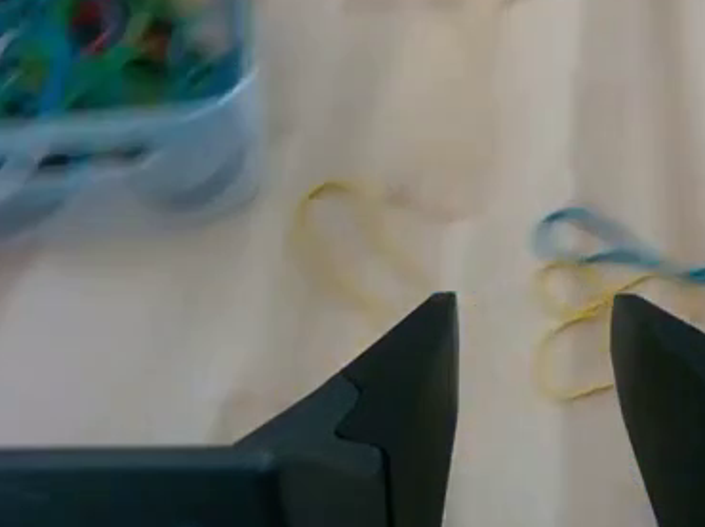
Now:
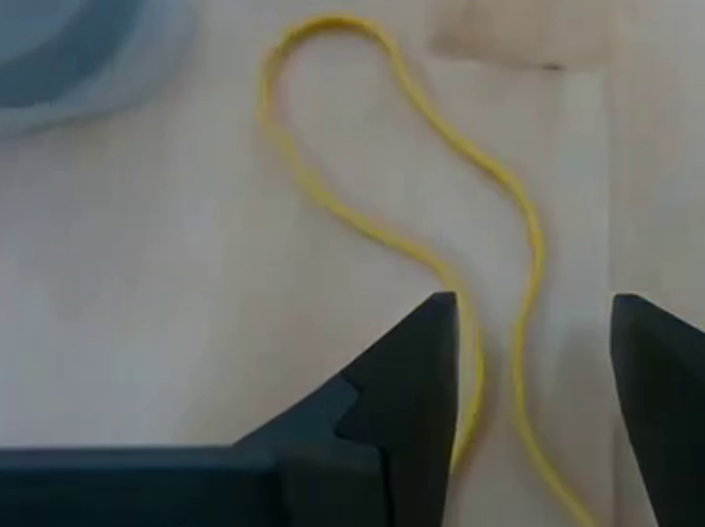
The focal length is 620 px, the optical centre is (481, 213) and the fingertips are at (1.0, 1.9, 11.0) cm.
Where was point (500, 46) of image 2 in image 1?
[420, 203]
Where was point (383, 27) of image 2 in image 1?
[362, 189]
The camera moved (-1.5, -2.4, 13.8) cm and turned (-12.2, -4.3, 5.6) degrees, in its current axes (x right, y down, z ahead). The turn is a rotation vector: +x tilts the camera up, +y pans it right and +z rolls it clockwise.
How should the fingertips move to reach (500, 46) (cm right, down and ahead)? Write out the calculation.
In image 1: (420, 203)
Lens distortion: small
Corrected for the turn = (420, 203) rotated by (12.2, 4.3, -5.6) degrees = (459, 73)
Shift in x = 459 - 500 = -41 px
Pixels from centre = 459 - 481 = -22 px
Depth = (focal length × move right - pixels from centre × move ahead) / shift = (620 × (-1.5) - (-22) × 13.8) / (-41) = (-930 - (-303.6)) / (-41) = -626.4 / (-41) = 15.3 cm
Right of the camera = (x - centre x) × depth / focal length = (500 - 481) × 15.3 / 620 = 0.5 cm
Down from the camera = (y - centre y) × depth / focal length = (46 - 213) × 15.3 / 620 = -4.1 cm
Offset = (right, down, depth) - fingertips = (0.5, -4.1, 15.3) - (1.0, 1.9, 11.0) = (-0.5, -6.0, 4.3) cm
Is that point where the fingertips would close? no
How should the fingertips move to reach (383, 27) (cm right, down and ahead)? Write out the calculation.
In image 1: (362, 189)
Lens distortion: small
Corrected for the turn = (362, 189) rotated by (12.2, 4.3, -5.6) degrees = (399, 65)
Shift in y = 65 - 27 = 38 px
Pixels from centre = 65 - 213 = -148 px
Depth = (focal length × move down - pixels from centre × move ahead) / shift = (620 × (-2.4) - (-148) × 13.8) / 38 = (-1488 - (-2042.4)) / 38 = 554.4 / 38 = 14.6 cm
Right of the camera = (x - centre x) × depth / focal length = (383 - 481) × 14.6 / 620 = -2.3 cm
Down from the camera = (y - centre y) × depth / focal length = (27 - 213) × 14.6 / 620 = -4.4 cm
Offset = (right, down, depth) - fingertips = (-2.3, -4.4, 14.6) - (1.0, 1.9, 11.0) = (-3.3, -6.3, 3.6) cm
Is that point where the fingertips would close? no
